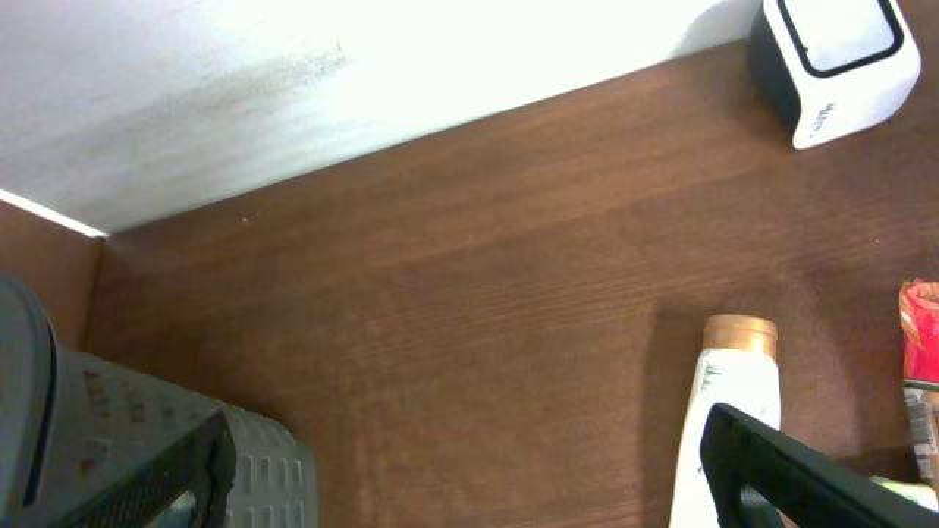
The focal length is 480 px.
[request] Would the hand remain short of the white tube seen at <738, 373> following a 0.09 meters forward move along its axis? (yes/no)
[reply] yes
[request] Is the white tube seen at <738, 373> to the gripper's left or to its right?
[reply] right
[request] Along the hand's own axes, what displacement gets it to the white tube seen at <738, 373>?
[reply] right by 0.187 meters, down by 0.141 meters and forward by 0.194 meters
